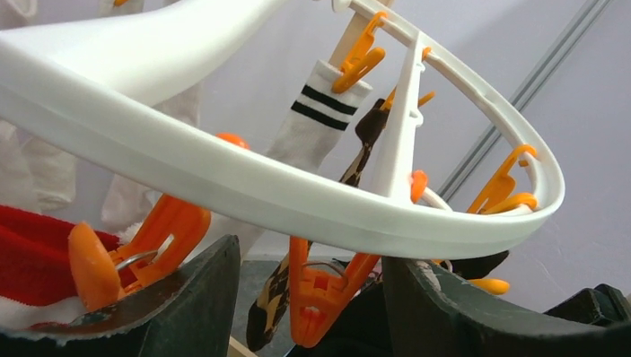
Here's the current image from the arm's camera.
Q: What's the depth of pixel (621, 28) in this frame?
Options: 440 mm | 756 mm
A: 756 mm
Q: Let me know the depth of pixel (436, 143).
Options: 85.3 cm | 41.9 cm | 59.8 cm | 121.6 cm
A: 85.3 cm
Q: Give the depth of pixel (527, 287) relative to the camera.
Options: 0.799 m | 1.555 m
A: 0.799 m
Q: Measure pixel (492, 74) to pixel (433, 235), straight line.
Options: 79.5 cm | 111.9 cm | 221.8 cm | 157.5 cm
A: 79.5 cm
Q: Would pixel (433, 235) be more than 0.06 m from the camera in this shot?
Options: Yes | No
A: Yes
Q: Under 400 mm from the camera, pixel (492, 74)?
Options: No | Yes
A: No
